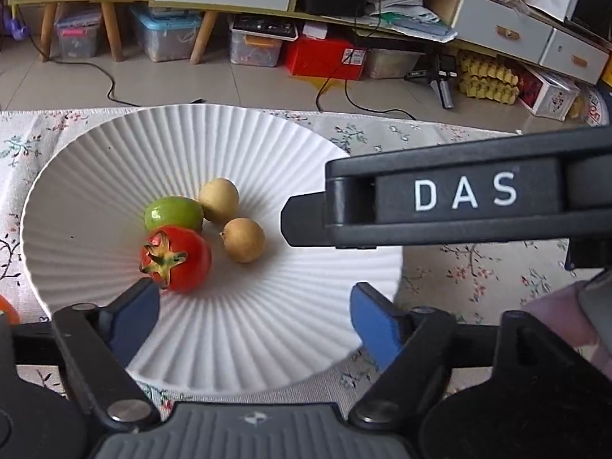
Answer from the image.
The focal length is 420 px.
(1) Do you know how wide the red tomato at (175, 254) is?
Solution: 1.4 in
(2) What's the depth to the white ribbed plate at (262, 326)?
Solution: 7.9 in
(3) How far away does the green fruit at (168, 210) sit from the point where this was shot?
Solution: 9.3 in
